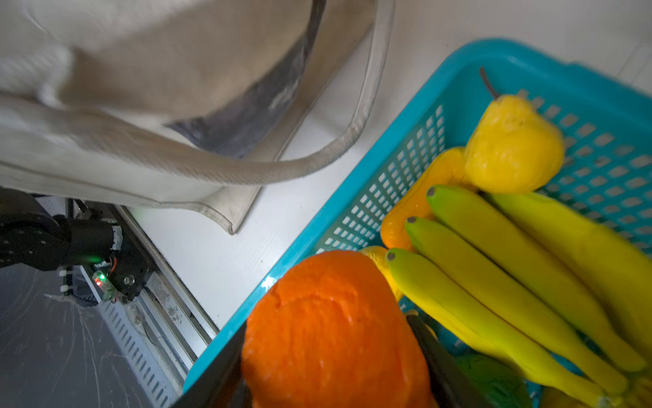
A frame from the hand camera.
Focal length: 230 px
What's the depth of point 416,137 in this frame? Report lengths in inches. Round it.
Close to 7 in.
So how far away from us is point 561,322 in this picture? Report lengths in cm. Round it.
About 17 cm from the camera.
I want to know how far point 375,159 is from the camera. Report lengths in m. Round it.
Roughly 0.16 m.
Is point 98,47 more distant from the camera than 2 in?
yes
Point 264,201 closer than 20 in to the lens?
yes
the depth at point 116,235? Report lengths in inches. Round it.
Point 116,235 sits about 14 in away.
